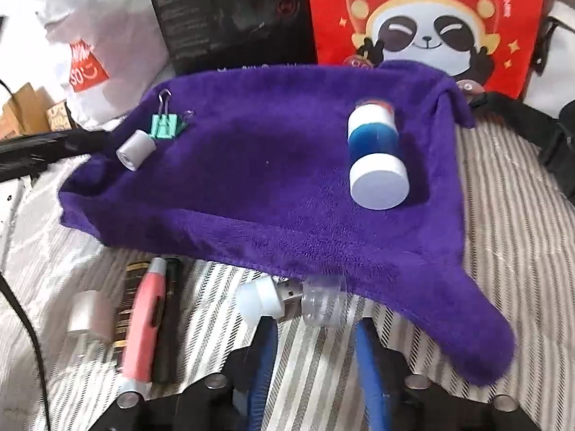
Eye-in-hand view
If things can only be pushed leftward in the camera's view, which of the white-capped USB stick at (x=270, y=299) or the blue-and-white tube at (x=376, y=154) should be pushed to widen the gap between them? The white-capped USB stick.
If a sheet were pulled sideways across the picture so it covered the white-capped USB stick at (x=270, y=299) before the blue-and-white tube at (x=376, y=154), which side would it come from, left or right? Left.
